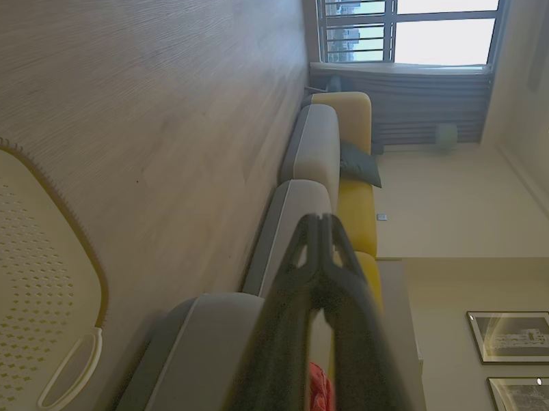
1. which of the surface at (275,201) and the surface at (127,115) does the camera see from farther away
The surface at (275,201) is more distant.
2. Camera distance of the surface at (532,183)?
Looks like 3.33 m.
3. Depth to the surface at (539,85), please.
That's 3.33 m.
